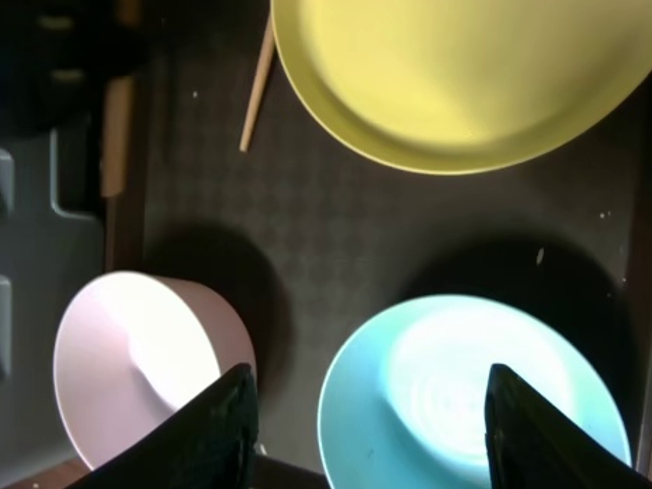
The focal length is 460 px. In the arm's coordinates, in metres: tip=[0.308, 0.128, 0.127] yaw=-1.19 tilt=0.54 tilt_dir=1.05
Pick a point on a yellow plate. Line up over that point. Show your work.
Yellow plate: at (451, 76)
Where the gripper would land: (459, 310)
Error right in the image ≈ -0.006 m
Error up in the image ≈ 0.109 m
Image right, in the arm's axes = (cos(yaw), sin(yaw)) = (cos(-1.19), sin(-1.19)) = (0.372, -0.928)
Image up, in the arm's axes = (-sin(yaw), cos(yaw)) = (0.928, 0.372)
Move = error right × image right + error up × image up = -0.006 × (0.372, -0.928) + 0.109 × (0.928, 0.372) = (0.099, 0.046) m
Goal = tip + move = (0.308, 0.128) + (0.099, 0.046) = (0.407, 0.174) m
Length of the move = √(0.099² + 0.046²) = 0.109 m
Lined up to begin with (within 0.02 m)? 0.109 ≥ 0.02, so no
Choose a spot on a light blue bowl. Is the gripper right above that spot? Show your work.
Light blue bowl: at (387, 450)
Where the gripper would land: (459, 310)
Error right in the image ≈ -0.033 m
Error up in the image ≈ -0.070 m
Image right, in the arm's axes = (cos(yaw), sin(yaw)) = (cos(-1.19), sin(-1.19)) = (0.372, -0.928)
Image up, in the arm's axes = (-sin(yaw), cos(yaw)) = (0.928, 0.372)
Move = error right × image right + error up × image up = -0.033 × (0.372, -0.928) + (-0.070) × (0.928, 0.372) = (-0.077, 0.005) m
Goal = tip + move = (0.308, 0.128) + (-0.077, 0.005) = (0.231, 0.133) m
Length of the move = √((-0.077)² + 0.005²) = 0.077 m
Lined up (within 0.02 m)? 0.077 ≥ 0.02, so no
